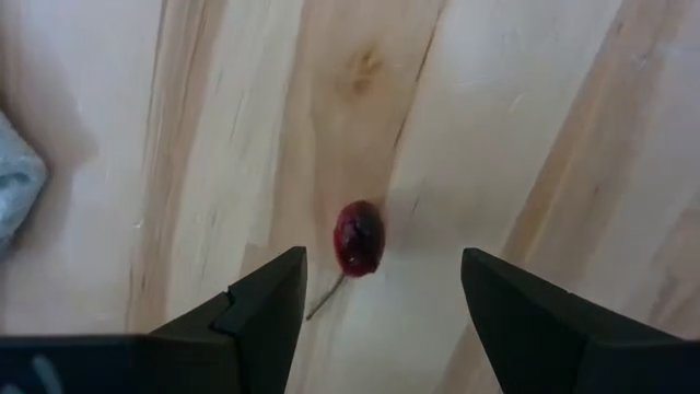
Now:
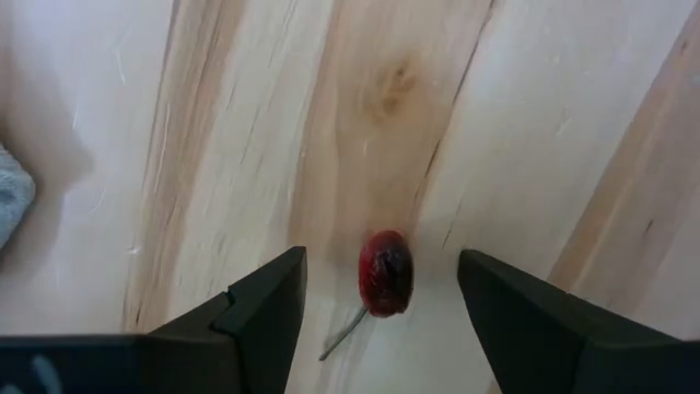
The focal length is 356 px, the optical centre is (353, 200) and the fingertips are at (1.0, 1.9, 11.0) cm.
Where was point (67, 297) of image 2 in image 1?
[80, 269]
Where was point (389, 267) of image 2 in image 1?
[361, 233]
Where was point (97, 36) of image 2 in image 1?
[95, 29]
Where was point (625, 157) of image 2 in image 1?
[571, 128]
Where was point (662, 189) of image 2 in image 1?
[606, 156]
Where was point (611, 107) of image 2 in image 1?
[557, 84]
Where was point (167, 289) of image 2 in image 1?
[168, 258]
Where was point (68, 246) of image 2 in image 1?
[78, 223]
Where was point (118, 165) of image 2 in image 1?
[120, 148]
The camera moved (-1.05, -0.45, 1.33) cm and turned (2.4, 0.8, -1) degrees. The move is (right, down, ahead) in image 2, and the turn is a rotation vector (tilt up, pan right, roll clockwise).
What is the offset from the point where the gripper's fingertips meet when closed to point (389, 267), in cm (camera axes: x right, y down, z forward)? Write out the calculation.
In image 1: (361, 233)
Lens distortion: small
Corrected for the turn = (361, 233) rotated by (-2.4, -0.8, 1) degrees = (355, 248)
Parallax in x = 355 - 389 = -34 px
Pixels from centre = 355 - 353 = 2 px
Depth = (focal length · move right - pixels from centre · move ahead) / parallax = (356 · (-1.05) - 2 · 1.33) / (-34) = (-373.8 - 2.66) / (-34) = -376.46 / (-34) = 11.1 cm
Right of the camera = (x - centre x) · depth / focal length = (389 - 353) · 11.1 / 356 = 1.1 cm
Down from the camera = (y - centre y) · depth / focal length = (267 - 200) · 11.1 / 356 = 2.1 cm
Offset = (right, down, depth) - fingertips = (1.1, 2.1, 11.1) - (1.0, 1.9, 11.0) = (0.1, 0.2, 0.1) cm
Is that point where the fingertips would close? yes
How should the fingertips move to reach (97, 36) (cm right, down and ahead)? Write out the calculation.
In image 1: (95, 29)
Lens distortion: small
Corrected for the turn = (95, 29) rotated by (-2.4, -0.8, 1) degrees = (95, 41)
Parallax in y = 41 - 36 = 5 px, too small to triangulate
Estimated depth ≈ 12.7 cm
Right of the camera ≈ -9.3 cm
Down from the camera ≈ -5.9 cm
Offset = (right, down, depth) - fingertips = (-9.3, -5.9, 12.7) - (1.0, 1.9, 11.0) = (-10.3, -7.8, 1.7) cm
Is that point where the fingertips would close? no
